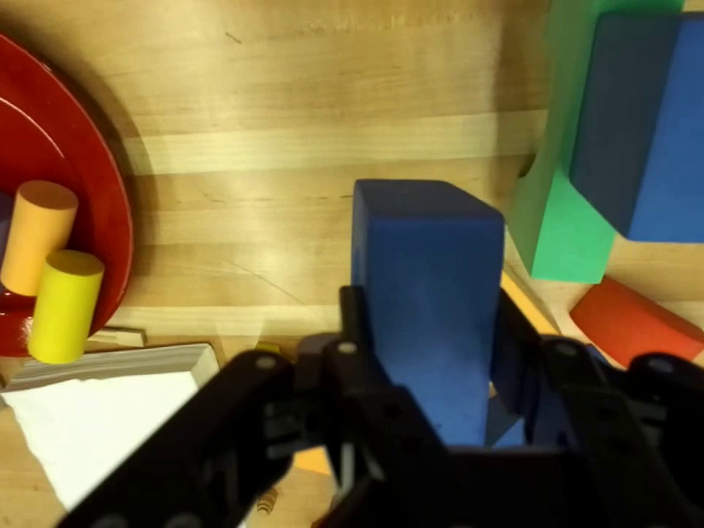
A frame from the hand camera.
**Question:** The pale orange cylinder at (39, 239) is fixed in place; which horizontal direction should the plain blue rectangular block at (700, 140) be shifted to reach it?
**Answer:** Left

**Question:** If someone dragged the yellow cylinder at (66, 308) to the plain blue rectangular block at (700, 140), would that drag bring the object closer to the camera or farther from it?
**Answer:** Closer

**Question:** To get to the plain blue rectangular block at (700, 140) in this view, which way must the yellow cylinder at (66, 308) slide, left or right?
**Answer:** Right

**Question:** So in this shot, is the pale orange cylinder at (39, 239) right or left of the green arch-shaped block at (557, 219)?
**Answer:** Left

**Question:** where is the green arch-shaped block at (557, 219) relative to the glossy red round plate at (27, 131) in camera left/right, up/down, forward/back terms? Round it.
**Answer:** 32 cm to the right, 7 cm down and 10 cm back

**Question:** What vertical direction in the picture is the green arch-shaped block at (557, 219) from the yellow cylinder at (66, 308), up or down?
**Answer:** Up

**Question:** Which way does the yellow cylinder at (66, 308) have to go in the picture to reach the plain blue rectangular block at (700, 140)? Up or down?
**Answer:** Up

